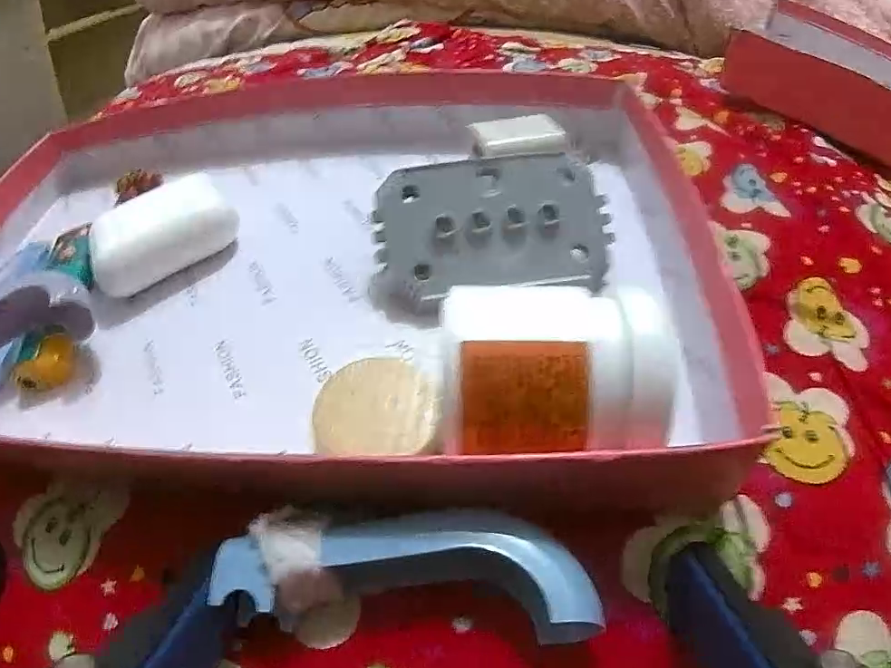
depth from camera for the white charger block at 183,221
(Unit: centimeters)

16.2 cm

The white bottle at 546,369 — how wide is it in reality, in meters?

0.043 m

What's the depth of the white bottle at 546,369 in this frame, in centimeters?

9.5 cm

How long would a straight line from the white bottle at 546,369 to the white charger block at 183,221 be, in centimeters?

13.5 cm

